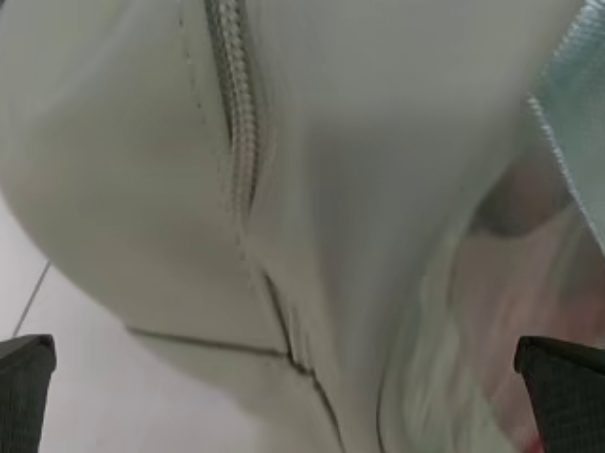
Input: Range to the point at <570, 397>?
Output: 0.093 metres
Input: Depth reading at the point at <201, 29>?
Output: 0.096 metres
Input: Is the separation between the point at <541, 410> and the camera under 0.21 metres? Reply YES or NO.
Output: YES
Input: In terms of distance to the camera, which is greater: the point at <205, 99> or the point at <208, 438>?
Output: the point at <208, 438>
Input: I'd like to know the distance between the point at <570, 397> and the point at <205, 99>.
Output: 0.059 metres
